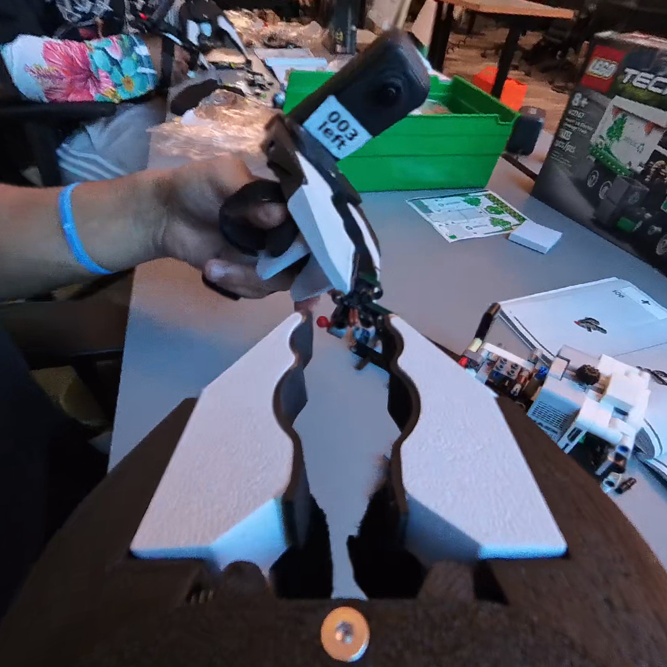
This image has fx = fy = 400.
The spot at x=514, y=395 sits 26.1 centimetres from the camera.
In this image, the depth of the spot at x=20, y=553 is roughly 24.2 centimetres.
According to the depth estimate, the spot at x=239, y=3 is 247.4 centimetres from the camera.
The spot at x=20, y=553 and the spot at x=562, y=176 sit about 68.5 centimetres from each other.
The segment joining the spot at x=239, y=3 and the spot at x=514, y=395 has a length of 301.1 centimetres.
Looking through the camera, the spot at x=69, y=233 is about 29.0 centimetres away.
